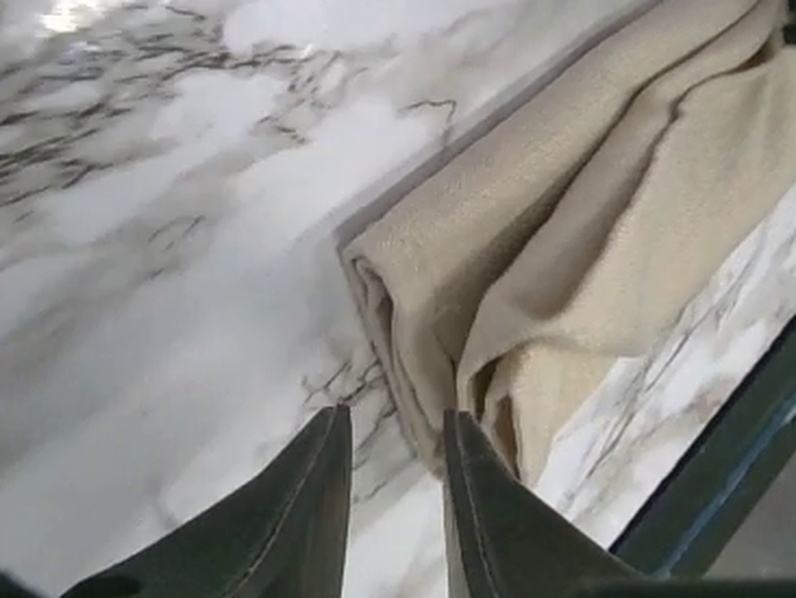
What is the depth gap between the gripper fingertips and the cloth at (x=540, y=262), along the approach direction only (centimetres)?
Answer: about 5.8 centimetres
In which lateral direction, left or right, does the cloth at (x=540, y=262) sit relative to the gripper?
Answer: right
